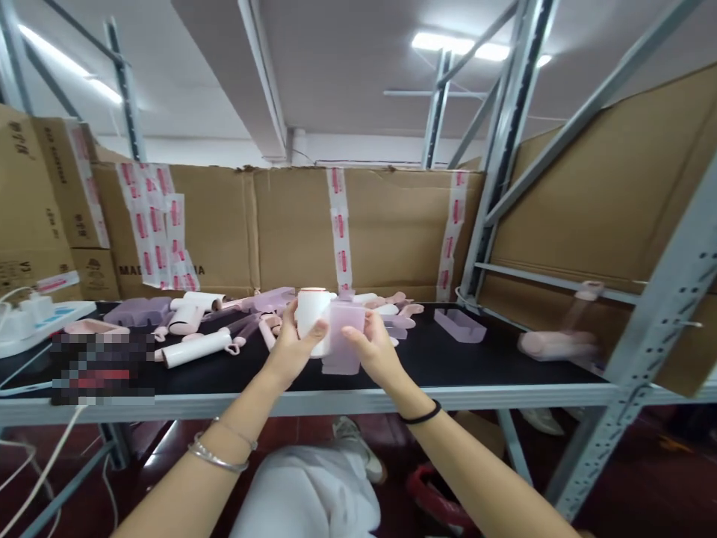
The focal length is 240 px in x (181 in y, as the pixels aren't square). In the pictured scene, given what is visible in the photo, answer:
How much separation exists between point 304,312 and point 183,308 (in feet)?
1.31

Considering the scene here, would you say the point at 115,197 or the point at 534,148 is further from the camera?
the point at 534,148

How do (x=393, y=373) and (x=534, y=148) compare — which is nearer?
(x=393, y=373)

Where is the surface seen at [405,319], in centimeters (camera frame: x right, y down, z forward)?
(9.4, 14.1, 52.4)

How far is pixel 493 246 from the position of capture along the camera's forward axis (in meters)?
0.73

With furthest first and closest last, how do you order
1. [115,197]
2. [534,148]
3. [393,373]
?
[534,148]
[115,197]
[393,373]

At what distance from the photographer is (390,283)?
2.425 feet

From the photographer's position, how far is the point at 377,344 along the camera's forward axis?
0.945 ft

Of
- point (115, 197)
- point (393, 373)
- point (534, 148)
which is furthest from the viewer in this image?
point (534, 148)

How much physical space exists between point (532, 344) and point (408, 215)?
44.9 cm

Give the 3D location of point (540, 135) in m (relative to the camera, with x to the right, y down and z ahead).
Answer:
(0.397, -0.393, 0.610)

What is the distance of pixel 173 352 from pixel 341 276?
0.45 metres

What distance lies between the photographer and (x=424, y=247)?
72.5cm

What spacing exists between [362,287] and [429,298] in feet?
0.74

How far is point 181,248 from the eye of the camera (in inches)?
21.89

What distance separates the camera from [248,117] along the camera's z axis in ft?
5.30

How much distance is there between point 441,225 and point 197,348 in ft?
2.27

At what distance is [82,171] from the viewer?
0.45 m

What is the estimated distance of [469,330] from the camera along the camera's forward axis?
1.714ft

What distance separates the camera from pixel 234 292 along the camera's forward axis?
623 mm

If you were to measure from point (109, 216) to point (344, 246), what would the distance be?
60.9 cm

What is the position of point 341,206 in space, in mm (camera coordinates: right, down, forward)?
(-46, -218, 624)
